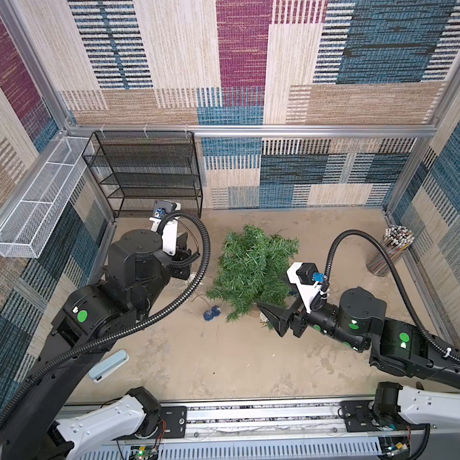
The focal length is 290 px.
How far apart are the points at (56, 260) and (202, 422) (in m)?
0.645
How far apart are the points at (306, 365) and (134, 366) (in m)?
0.496
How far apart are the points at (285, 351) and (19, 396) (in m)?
0.666
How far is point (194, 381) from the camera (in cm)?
81.7
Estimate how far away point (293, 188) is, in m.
1.203
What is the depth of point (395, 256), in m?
0.939
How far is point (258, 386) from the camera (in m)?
0.809
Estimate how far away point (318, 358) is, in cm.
85.4
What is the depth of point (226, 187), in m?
1.186
